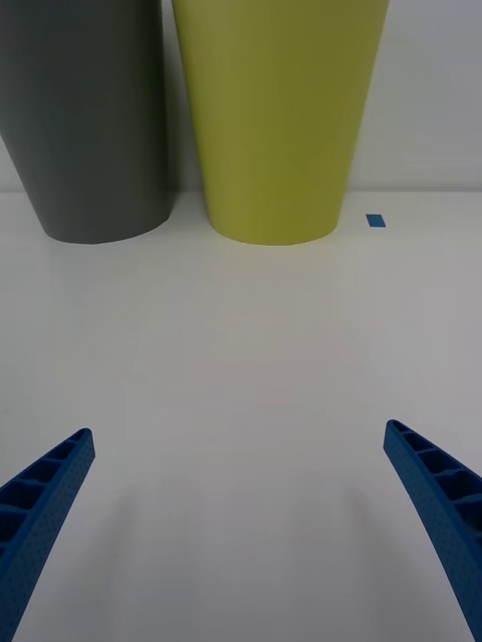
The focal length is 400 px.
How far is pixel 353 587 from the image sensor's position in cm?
16.7

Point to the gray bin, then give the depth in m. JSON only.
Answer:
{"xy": [84, 119], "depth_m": 0.353}

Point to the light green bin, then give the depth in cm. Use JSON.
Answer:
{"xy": [277, 119], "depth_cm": 33.4}

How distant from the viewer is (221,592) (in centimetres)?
16.7

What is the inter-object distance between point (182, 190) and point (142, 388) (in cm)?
38.6

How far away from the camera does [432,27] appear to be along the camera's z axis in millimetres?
431

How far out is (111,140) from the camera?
0.38 meters

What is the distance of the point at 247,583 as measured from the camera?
169mm

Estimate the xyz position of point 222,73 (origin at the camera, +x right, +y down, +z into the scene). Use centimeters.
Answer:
(-1.4, -20.6, 32.3)

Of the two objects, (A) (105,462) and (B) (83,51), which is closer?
(A) (105,462)

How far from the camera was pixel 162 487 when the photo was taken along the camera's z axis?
20.6 centimetres

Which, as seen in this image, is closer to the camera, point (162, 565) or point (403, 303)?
point (162, 565)

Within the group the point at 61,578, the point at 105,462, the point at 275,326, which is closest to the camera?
the point at 61,578

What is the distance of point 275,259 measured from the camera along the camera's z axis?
39.9 cm

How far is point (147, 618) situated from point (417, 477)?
12.4 centimetres

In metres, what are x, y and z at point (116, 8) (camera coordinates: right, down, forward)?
(-0.099, -0.254, 0.316)

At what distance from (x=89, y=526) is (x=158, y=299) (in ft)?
0.65

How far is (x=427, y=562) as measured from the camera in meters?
0.17

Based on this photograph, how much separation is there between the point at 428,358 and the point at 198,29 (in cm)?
31.3
